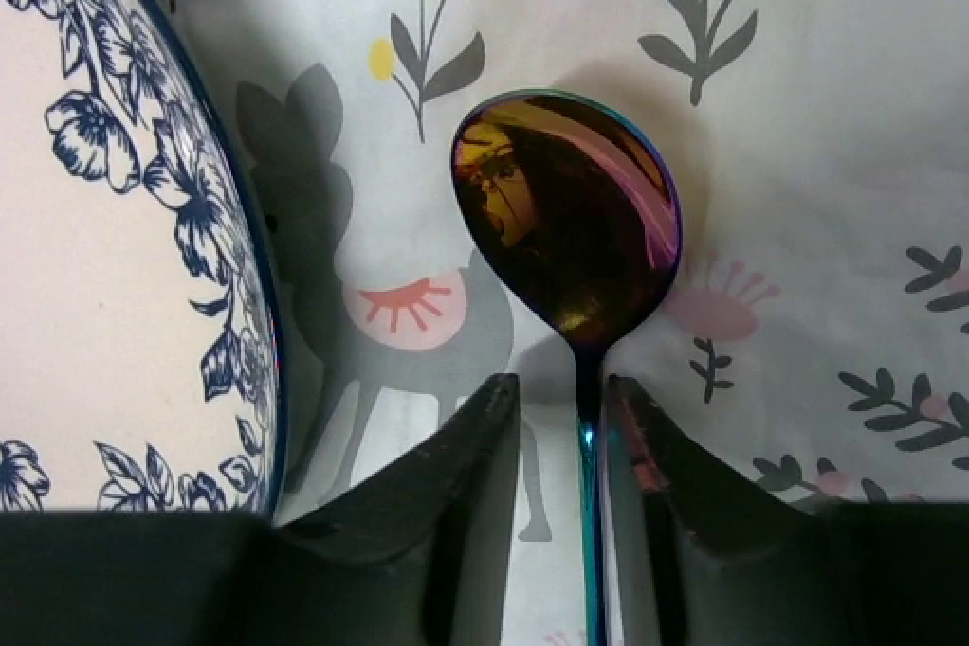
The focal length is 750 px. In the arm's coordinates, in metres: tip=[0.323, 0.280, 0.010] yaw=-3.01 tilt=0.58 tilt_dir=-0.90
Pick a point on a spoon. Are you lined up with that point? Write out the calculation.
Spoon: pixel (566, 197)
Spot straight below the gripper: (564, 391)
Error right in the image ≈ 0.006 m
Error up in the image ≈ 0.043 m
Image right, in the arm's axes = (cos(yaw), sin(yaw)) = (cos(-3.01), sin(-3.01)) = (-0.991, -0.131)
Image up, in the arm's axes = (-sin(yaw), cos(yaw)) = (0.131, -0.991)
Move = error right × image right + error up × image up = 0.006 × (-0.991, -0.131) + 0.043 × (0.131, -0.991) = (0.000, -0.043) m
New position = tip + move = (0.323, 0.280) + (0.000, -0.043) = (0.323, 0.237) m
Length of the move = √(0.000² + (-0.043)²) = 0.043 m
Lined up (within 0.02 m)? 0.043 ≥ 0.02, so no
